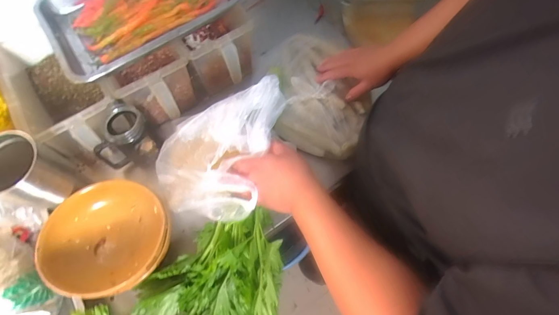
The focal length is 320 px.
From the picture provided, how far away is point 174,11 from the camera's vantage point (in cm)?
62.1

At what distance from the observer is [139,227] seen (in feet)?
1.91

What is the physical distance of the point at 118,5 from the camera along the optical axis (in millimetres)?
629

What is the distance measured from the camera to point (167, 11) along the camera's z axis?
0.62 m

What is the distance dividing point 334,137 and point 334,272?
32.8cm

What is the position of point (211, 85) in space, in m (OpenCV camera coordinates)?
(-0.162, -0.170, 0.750)

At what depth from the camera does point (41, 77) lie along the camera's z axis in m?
0.68

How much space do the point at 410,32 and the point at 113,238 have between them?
649 mm

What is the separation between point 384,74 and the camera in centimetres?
61.8

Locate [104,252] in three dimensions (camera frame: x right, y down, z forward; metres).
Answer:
(-0.312, 0.169, 0.562)

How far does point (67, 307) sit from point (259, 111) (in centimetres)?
46.7

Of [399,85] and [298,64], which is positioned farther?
[298,64]

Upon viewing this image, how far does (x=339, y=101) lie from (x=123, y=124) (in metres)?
0.46

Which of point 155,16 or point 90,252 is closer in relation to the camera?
point 90,252

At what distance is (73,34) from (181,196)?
1.245 feet

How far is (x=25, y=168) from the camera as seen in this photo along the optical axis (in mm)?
489

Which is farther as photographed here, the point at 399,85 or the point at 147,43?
the point at 147,43

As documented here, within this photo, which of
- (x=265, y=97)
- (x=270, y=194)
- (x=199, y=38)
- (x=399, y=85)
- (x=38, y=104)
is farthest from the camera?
(x=199, y=38)

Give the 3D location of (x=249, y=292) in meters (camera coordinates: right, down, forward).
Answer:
(-0.051, 0.230, 0.538)

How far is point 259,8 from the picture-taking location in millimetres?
913

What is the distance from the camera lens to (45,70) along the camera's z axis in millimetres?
676

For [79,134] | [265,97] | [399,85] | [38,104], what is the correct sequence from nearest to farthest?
[399,85] < [265,97] < [79,134] < [38,104]

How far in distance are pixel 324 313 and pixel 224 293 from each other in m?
0.94
